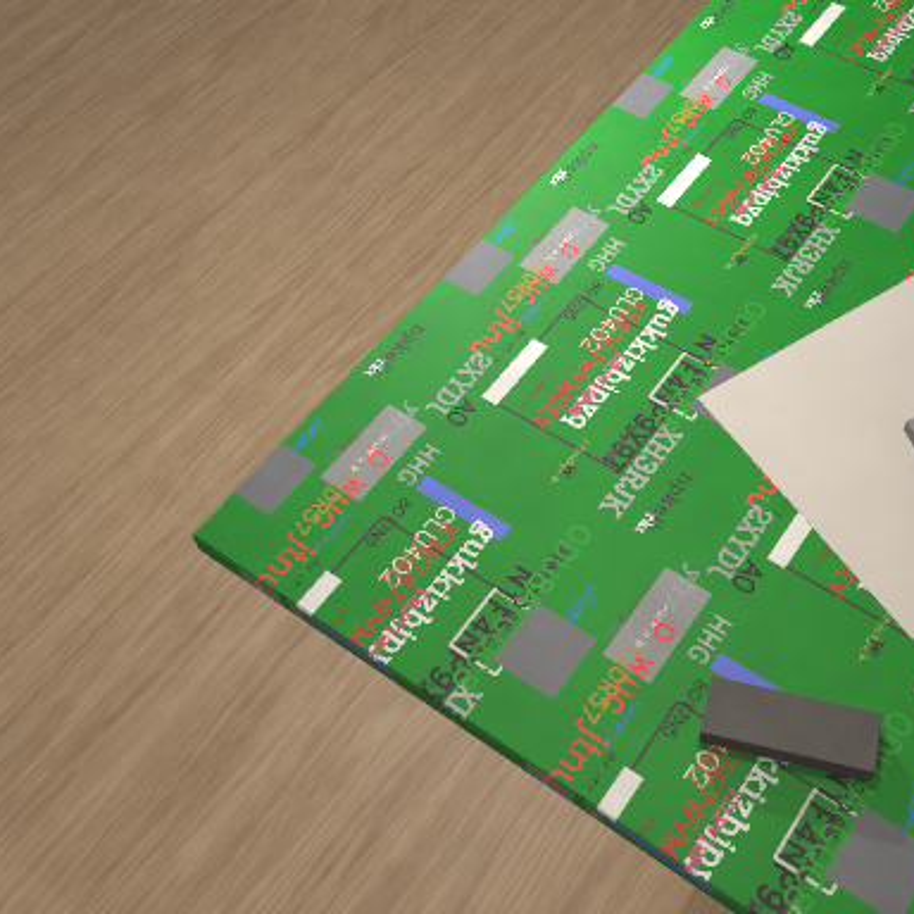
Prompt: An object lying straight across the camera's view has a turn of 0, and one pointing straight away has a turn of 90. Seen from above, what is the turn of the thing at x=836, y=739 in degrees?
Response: roughly 17°

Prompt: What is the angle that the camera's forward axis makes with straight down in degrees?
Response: roughly 34°

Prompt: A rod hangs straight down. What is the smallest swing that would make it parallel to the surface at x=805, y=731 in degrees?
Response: roughly 90°

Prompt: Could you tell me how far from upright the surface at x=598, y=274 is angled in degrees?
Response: roughly 90°

